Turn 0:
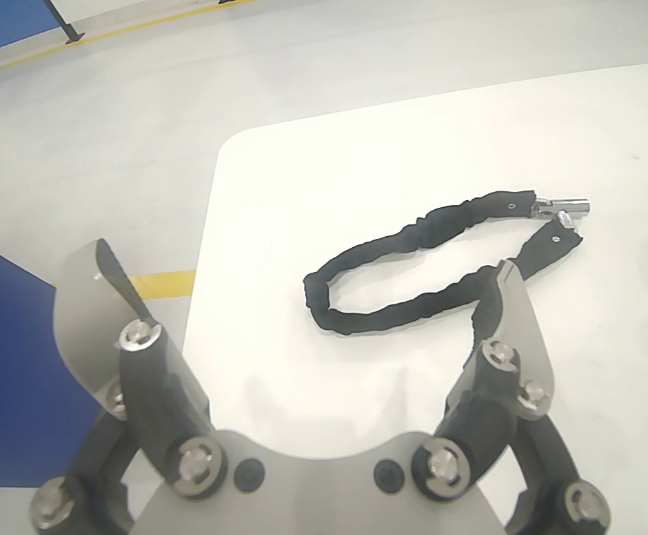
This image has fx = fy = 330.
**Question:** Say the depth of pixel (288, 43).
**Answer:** 191 cm

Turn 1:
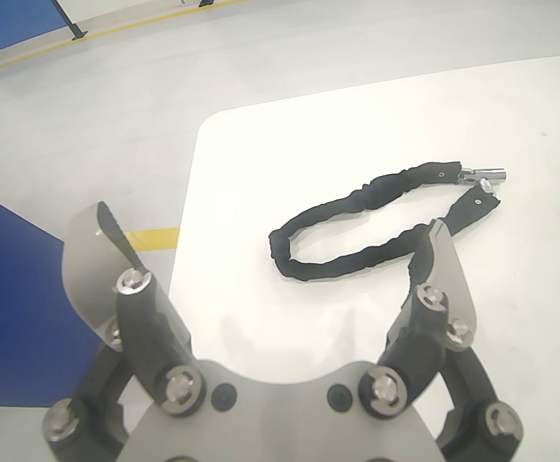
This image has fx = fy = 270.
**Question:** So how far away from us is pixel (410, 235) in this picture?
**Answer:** 30 cm

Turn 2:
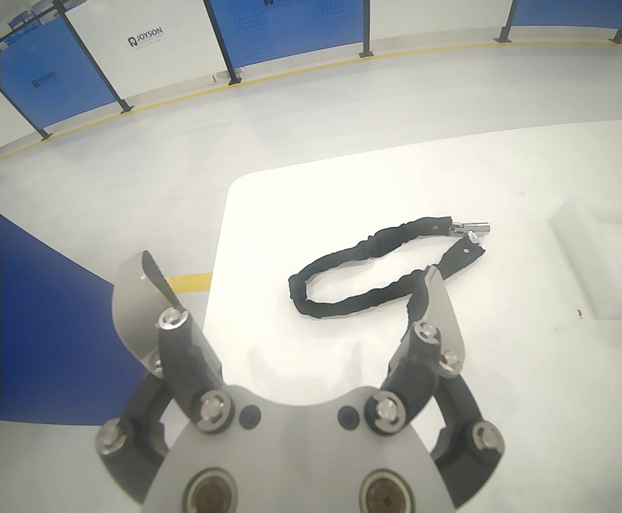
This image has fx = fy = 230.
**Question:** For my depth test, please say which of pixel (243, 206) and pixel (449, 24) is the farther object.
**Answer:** pixel (449, 24)

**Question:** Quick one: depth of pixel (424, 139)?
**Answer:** 149 cm

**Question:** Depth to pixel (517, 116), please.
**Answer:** 148 cm

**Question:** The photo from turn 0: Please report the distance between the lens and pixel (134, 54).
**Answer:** 221 cm

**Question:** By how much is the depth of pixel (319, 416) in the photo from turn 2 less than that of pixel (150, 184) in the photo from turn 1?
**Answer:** 129 cm

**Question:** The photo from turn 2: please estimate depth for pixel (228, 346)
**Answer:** 31 cm

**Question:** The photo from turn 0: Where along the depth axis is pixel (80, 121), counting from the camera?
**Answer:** 185 cm

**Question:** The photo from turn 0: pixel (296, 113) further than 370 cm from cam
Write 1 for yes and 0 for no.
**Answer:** 0

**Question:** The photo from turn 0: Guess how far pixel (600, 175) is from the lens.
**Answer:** 35 cm

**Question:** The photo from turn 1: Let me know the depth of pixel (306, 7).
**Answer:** 200 cm

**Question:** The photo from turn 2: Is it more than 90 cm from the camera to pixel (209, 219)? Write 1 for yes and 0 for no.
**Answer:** 1

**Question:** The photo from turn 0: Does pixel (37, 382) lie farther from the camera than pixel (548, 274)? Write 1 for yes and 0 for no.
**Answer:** 1

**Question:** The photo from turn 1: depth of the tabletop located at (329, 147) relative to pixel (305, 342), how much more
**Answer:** 12 cm

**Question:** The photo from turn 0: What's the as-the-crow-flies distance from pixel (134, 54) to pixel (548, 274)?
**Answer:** 291 cm

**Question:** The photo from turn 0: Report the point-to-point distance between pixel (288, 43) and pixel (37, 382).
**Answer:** 207 cm

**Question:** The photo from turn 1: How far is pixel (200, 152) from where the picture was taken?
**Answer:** 45 cm

